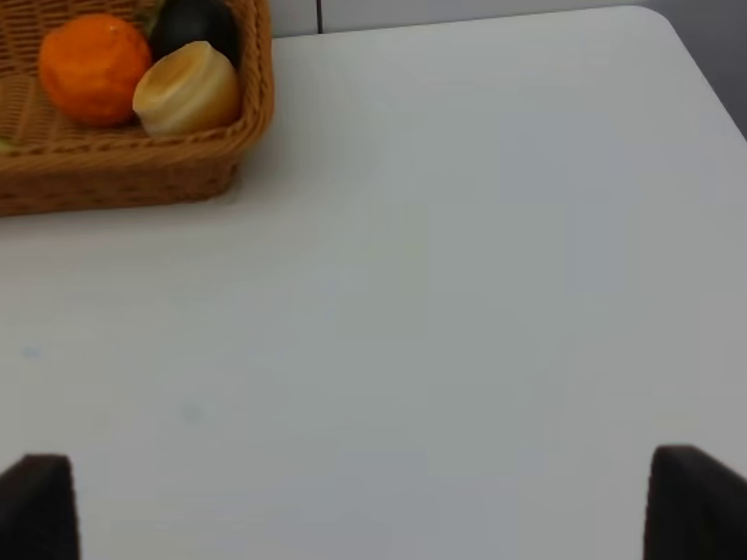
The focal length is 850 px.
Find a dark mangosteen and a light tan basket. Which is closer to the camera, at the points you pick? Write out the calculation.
Dark mangosteen: pixel (198, 21), depth: about 55.1 cm
Light tan basket: pixel (70, 173), depth: about 48.2 cm
Depths: 48.2 < 55.1
Closer to the camera: light tan basket
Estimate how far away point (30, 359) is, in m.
0.459
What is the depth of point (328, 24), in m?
0.645
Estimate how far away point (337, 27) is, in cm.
64.8
